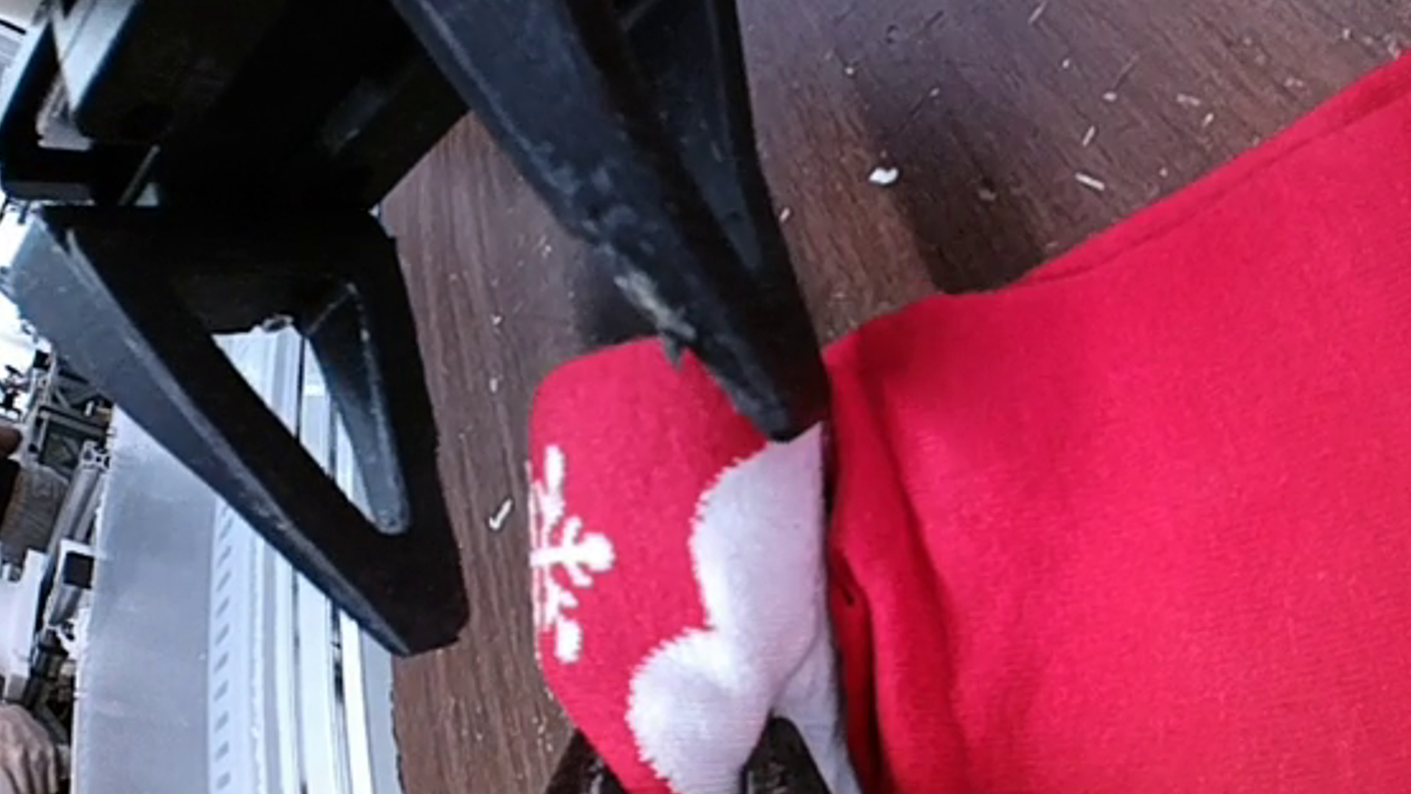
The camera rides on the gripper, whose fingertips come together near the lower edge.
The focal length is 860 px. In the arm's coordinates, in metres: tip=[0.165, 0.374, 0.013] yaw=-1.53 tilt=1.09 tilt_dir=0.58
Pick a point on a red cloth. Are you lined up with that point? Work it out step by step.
Red cloth: at (1153, 531)
Where the gripper would land if lowered straight down: (777, 751)
Error right in the picture ≈ 0.054 m
Error up in the picture ≈ 0.019 m
Picture right, in the arm's axes = (cos(yaw), sin(yaw)) = (cos(-1.53), sin(-1.53)) = (0.041, -0.999)
Picture up, in the arm's axes = (-sin(yaw), cos(yaw)) = (0.999, 0.041)
Move = error right × picture right + error up × picture up = 0.054 × (0.041, -0.999) + 0.019 × (0.999, 0.041) = (0.021, -0.053) m
New position = tip + move = (0.165, 0.374) + (0.021, -0.053) = (0.186, 0.321) m
Distance to move = √(0.021² + (-0.053)²) = 0.057 m
Lined up (within 0.02 m)? 0.057 ≥ 0.02, so no
